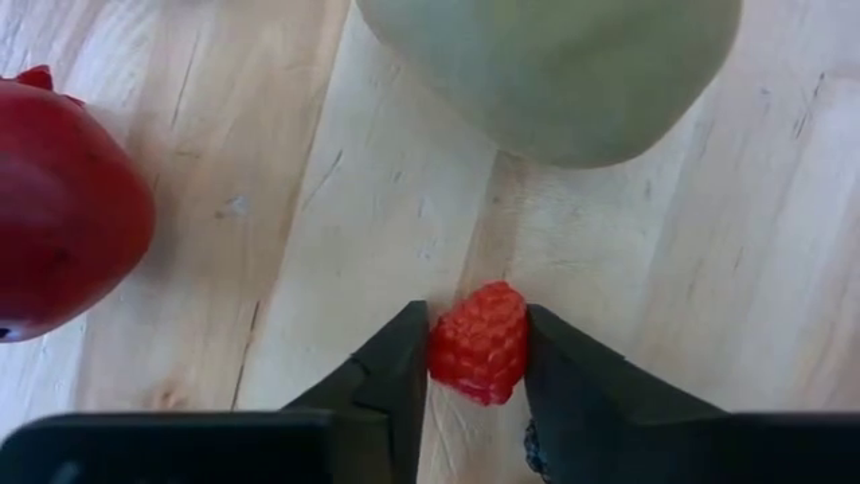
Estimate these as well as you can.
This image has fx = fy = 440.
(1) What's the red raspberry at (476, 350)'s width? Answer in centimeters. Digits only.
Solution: 2.1
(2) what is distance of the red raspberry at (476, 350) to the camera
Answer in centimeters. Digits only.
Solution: 9.4
